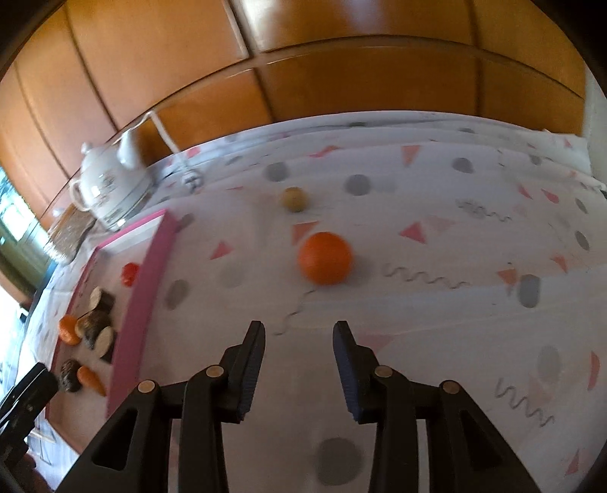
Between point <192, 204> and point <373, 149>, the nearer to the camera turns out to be point <373, 149>.
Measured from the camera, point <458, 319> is 5.0 inches away.
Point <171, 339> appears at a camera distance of 6.7 inches.
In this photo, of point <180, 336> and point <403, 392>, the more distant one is point <180, 336>.
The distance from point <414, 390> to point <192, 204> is 11.9 inches.
